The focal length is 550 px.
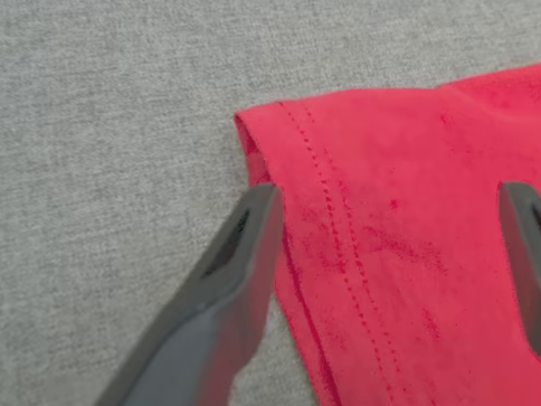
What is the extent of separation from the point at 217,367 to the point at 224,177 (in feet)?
0.27

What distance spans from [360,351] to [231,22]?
10.8 cm

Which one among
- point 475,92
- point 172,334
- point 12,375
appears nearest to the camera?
point 172,334

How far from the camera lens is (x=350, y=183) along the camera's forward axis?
0.493 feet

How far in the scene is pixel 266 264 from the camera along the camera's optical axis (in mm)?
98

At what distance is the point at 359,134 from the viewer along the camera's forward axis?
0.509ft

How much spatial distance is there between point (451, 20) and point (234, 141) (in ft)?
0.30

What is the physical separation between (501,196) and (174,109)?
10.1 cm

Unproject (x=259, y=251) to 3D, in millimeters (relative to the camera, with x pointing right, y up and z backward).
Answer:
(-1, -8, -96)

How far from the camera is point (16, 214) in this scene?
152mm

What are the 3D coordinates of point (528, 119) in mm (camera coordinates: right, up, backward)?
(85, 28, -168)

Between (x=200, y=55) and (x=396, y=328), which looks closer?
(x=396, y=328)

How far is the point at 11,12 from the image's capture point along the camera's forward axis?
17.2cm

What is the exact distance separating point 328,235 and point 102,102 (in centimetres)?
7.3

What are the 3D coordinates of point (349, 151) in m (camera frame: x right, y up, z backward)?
(0.022, 0.014, -0.153)

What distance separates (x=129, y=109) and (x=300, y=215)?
0.06m

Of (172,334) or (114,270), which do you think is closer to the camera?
(172,334)

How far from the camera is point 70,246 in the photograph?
15.0 cm

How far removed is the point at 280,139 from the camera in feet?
0.50

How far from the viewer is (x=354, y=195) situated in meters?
0.15

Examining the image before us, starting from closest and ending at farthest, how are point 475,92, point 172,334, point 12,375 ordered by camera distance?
point 172,334 < point 12,375 < point 475,92

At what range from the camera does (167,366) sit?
7.8 cm
